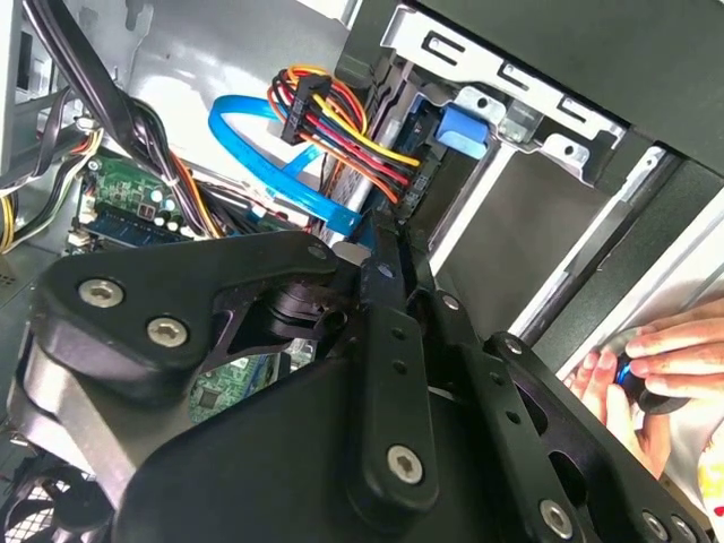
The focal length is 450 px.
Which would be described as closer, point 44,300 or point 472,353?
point 44,300

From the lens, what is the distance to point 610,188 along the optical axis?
0.15 meters

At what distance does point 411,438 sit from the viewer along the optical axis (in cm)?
6.7

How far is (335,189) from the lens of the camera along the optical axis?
0.24m

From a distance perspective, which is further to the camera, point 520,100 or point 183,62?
point 183,62

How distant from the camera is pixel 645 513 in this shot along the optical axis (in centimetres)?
8.0

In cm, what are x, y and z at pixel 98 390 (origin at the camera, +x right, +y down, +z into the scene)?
(-3.8, 1.8, 6.5)

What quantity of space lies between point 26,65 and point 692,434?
0.77m

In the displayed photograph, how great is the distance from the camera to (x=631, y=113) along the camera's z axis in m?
0.13

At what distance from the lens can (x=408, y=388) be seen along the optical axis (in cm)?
7.7

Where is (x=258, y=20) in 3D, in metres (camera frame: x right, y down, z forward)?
(-0.061, -0.149, 0.267)

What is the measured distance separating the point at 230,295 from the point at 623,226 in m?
0.14

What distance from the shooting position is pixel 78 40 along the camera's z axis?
0.526ft

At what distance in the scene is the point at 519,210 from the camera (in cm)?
24.7

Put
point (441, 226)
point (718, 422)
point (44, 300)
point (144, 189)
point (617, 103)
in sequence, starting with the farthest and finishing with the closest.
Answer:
point (718, 422), point (144, 189), point (441, 226), point (617, 103), point (44, 300)

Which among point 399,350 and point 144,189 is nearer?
point 399,350

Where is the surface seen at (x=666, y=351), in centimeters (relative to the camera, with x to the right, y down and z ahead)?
(25.0, 6.7, 36.2)

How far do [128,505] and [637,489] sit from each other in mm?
87

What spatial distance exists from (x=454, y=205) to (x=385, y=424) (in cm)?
11.6

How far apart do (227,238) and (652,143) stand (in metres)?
0.14

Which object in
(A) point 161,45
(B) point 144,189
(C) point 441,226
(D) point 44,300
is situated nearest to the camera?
(D) point 44,300

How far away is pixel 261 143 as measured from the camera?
0.31 metres

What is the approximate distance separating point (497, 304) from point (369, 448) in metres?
0.18
